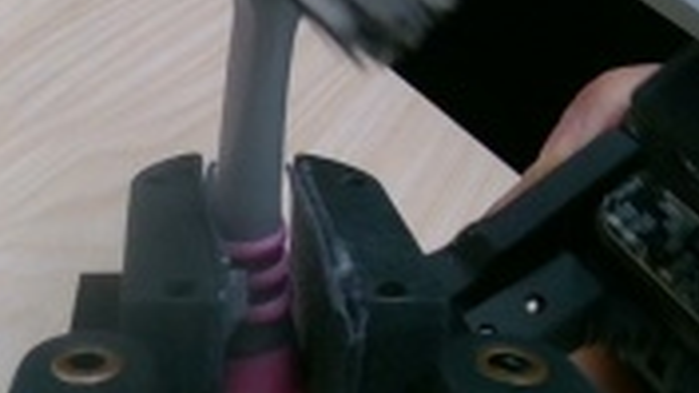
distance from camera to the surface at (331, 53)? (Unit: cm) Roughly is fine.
47cm

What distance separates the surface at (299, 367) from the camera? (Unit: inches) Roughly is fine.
4in

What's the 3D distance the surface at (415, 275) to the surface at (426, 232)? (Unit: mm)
332mm

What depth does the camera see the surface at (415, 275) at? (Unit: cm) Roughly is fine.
8cm

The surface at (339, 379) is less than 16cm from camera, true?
yes

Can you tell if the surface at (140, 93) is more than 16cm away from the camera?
yes

